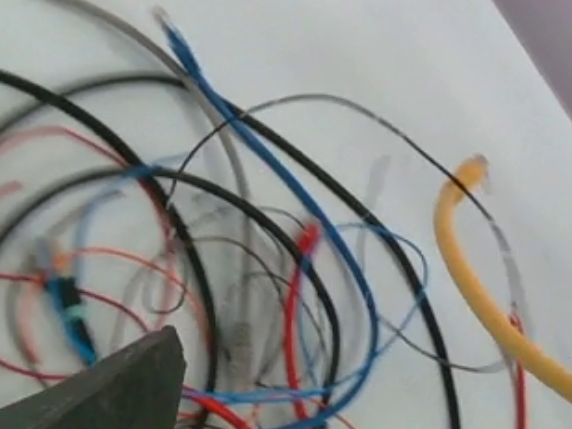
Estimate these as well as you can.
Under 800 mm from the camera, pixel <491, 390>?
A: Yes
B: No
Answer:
A
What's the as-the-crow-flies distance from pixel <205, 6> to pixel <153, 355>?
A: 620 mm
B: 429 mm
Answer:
B
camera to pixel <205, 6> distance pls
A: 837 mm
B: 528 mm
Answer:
B
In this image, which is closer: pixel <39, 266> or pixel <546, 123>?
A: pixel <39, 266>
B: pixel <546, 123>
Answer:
A
